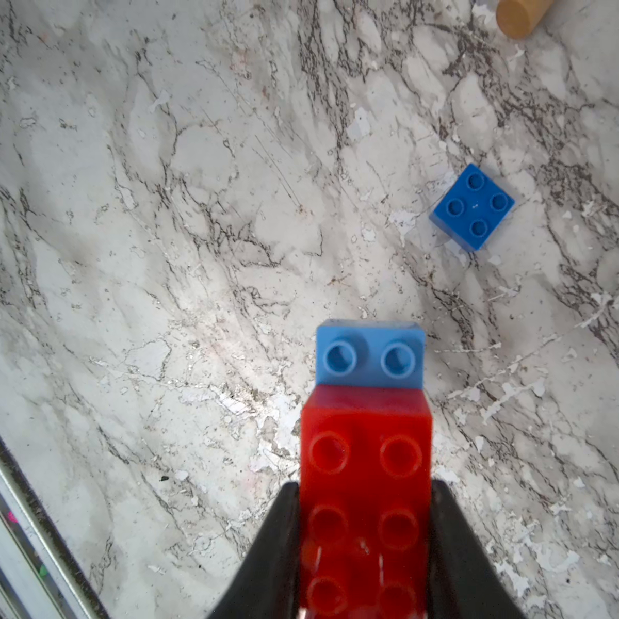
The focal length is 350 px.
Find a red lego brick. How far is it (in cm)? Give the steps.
Location: (363, 426)
Endpoints: (300, 501), (429, 502)
Size in pixels = sqrt((429 - 300)**2 + (502 - 501)**2) = 129 px
True size ~ 3.0 cm
Distance from the camera = focal length * true size / size in pixels = 350 * 3.0 / 129 = 8.1 cm
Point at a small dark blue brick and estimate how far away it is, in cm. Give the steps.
Location: (473, 207)
Endpoints: (448, 190), (496, 227)
Size in pixels = sqrt((496 - 448)**2 + (227 - 190)**2) = 61 px
True size ~ 3.2 cm
Distance from the camera = focal length * true size / size in pixels = 350 * 3.2 / 61 = 18.4 cm
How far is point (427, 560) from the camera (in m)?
0.079
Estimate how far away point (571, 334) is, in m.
0.208
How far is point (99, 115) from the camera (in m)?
0.212
